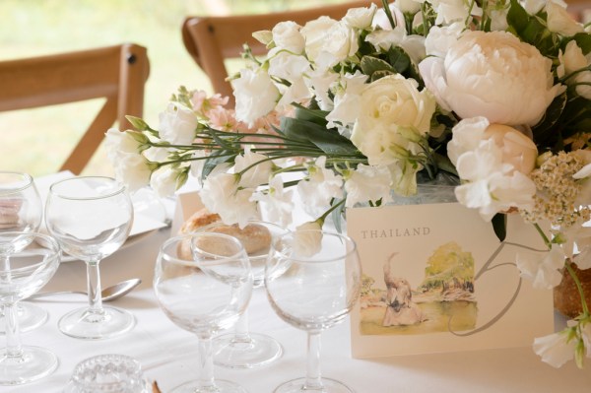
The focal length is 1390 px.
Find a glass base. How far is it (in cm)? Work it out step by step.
Location: (97, 323)
Edge pixels: (58, 325), (134, 321)
Size in the image = √((134 − 58)² + (325 − 321)²) = 76 px
Physical size ≈ 6.4 cm
Distance = focal length × physical size ÷ size in the image = 1390 × 6.4 ÷ 76 = 117.1 cm
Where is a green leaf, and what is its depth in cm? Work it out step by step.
Location: (318, 137)
Edge pixels: (281, 122), (361, 156)
Size in the image = √((361 − 281)² + (156 − 122)²) = 87 px
Physical size ≈ 7.0 cm
Distance = focal length × physical size ÷ size in the image = 1390 × 7.0 ÷ 87 = 111.8 cm
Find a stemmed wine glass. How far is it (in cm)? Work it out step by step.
Location: (91, 241)
Edge pixels: (85, 176), (98, 338)
Size in the image = √((98 − 85)² + (338 − 176)²) = 163 px
Physical size ≈ 13.6 cm
Distance = focal length × physical size ÷ size in the image = 1390 × 13.6 ÷ 163 = 116.0 cm
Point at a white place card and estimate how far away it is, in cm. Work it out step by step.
Location: (443, 282)
Edge pixels: (362, 268), (552, 299)
Size in the image = √((552 − 362)² + (299 − 268)²) = 193 px
Physical size ≈ 15.4 cm
Distance = focal length × physical size ÷ size in the image = 1390 × 15.4 ÷ 193 = 110.9 cm
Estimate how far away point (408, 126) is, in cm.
102.1
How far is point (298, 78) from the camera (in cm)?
109.5
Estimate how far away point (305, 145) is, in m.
1.11
